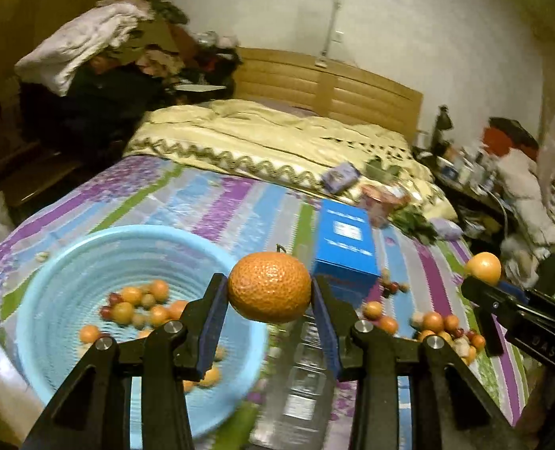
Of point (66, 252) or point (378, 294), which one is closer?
point (66, 252)

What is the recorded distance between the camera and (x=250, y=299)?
103mm

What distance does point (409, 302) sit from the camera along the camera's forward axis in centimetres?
49.3

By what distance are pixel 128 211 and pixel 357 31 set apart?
1.86m

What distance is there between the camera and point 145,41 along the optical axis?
91.4 cm

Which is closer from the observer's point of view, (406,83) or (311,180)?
(311,180)

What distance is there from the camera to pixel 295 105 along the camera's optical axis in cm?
164.5

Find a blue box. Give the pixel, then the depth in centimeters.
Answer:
(347,244), 30.9 centimeters

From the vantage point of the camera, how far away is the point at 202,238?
0.39m

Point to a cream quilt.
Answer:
(273, 141)

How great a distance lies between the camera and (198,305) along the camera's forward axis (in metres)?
0.09

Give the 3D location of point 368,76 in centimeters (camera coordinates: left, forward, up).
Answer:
(-66.8, 145.7, 107.7)

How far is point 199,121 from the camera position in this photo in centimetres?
105.9

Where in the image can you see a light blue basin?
(54, 272)

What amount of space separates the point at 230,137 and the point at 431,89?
5.291ft

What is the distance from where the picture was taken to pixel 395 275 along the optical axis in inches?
22.34

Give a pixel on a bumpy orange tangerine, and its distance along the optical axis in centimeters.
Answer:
(269, 287), 10.5 centimeters

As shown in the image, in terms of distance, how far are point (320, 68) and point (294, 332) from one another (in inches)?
70.02

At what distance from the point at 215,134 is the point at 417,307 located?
0.90 meters

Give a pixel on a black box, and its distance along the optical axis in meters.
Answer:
[297, 391], 0.218 meters

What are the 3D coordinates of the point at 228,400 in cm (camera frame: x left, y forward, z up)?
(4.7, 19.2, -17.4)

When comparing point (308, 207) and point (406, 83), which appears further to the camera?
point (406, 83)
